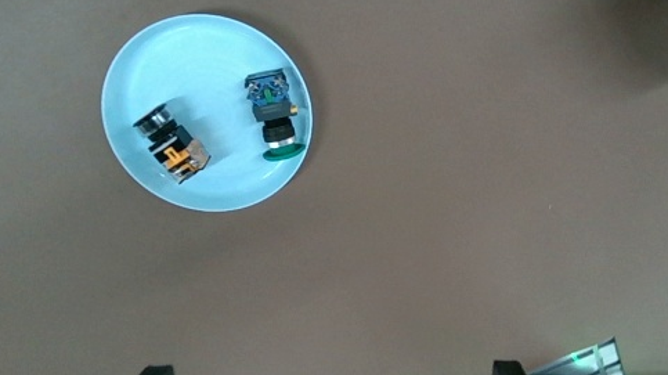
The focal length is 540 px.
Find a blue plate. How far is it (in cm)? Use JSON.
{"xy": [187, 61], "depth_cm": 47.7}
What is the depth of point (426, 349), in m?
0.631
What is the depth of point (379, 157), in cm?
53.3
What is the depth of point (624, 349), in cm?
66.2
